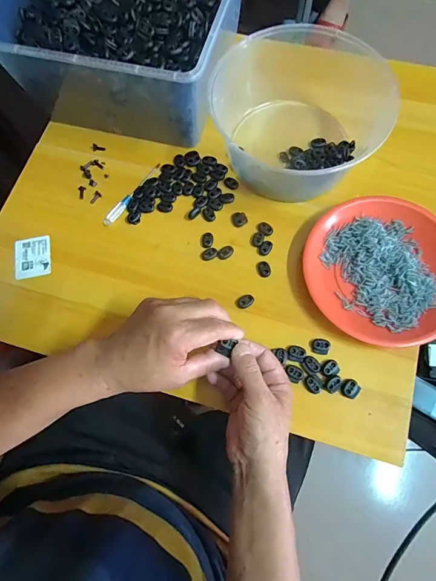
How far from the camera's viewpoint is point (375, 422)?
39.7 cm

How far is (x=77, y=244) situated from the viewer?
477 mm

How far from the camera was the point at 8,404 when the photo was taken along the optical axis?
0.307 m

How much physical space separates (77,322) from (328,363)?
0.320m

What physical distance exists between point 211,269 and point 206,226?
6.3cm

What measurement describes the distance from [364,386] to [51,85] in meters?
0.636

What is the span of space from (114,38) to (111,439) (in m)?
0.529

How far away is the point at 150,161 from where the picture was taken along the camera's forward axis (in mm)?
515

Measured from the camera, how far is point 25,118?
62.0cm

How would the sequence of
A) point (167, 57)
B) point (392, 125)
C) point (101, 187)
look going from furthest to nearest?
point (101, 187) → point (167, 57) → point (392, 125)

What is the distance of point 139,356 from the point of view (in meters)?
0.306

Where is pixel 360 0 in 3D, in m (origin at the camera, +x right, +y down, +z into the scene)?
(0.701, -1.424, 1.686)

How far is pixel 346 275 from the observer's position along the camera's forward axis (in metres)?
0.445

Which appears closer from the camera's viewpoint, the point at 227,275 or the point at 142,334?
the point at 142,334

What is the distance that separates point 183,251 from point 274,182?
0.496 ft

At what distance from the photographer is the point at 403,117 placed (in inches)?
20.09

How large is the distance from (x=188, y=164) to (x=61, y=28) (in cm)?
22.9

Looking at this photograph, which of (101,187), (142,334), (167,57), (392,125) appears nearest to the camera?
(142,334)

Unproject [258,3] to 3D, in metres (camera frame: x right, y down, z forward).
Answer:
(0.155, -1.104, 1.321)

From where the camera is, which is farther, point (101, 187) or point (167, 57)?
point (101, 187)

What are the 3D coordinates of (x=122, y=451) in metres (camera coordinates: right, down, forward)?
(-0.129, 0.219, 0.465)

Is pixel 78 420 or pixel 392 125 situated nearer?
pixel 392 125

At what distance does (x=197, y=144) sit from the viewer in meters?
0.520
